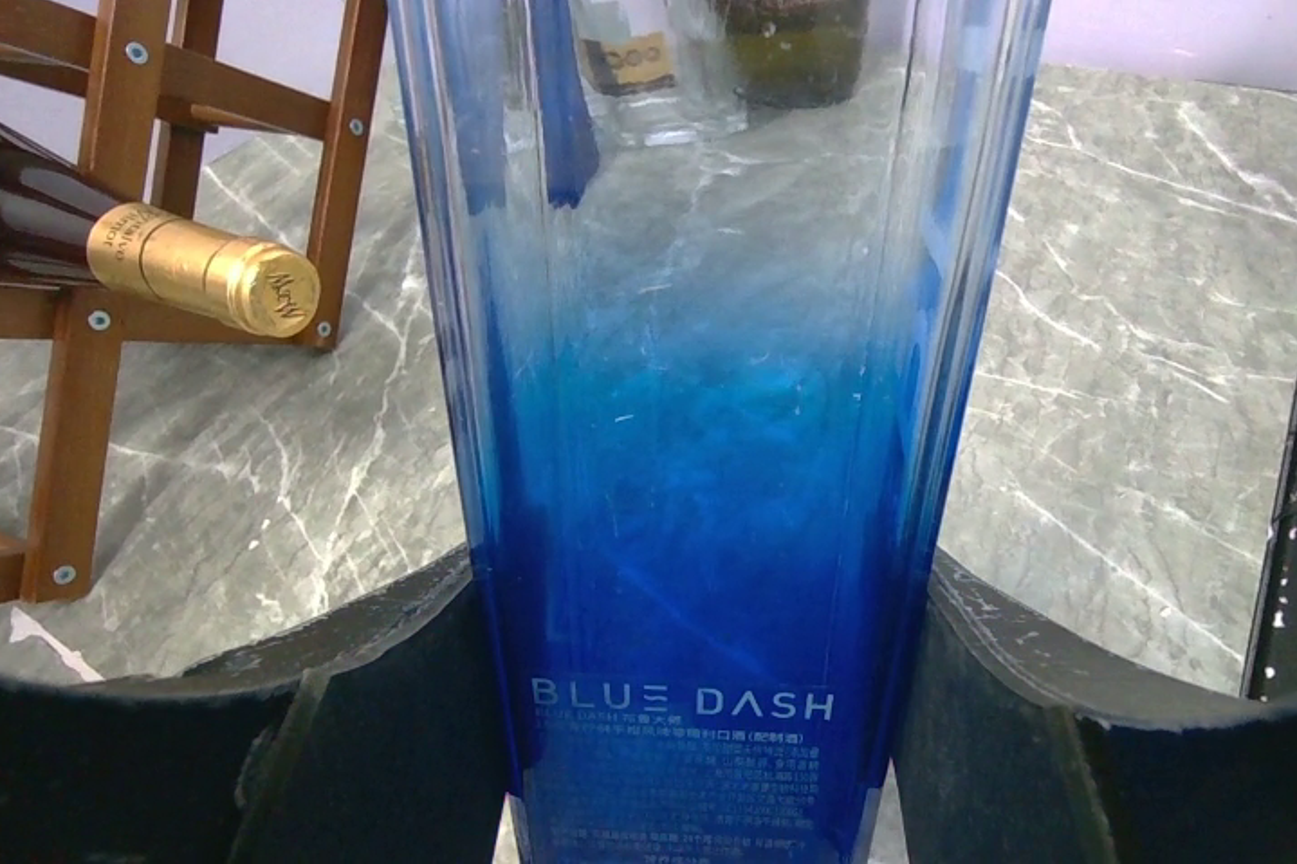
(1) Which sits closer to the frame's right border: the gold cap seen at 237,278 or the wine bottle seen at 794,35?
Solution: the wine bottle
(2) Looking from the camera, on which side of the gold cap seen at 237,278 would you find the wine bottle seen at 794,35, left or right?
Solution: right
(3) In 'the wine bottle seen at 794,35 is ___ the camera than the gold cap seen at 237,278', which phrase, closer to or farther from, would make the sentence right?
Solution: closer to
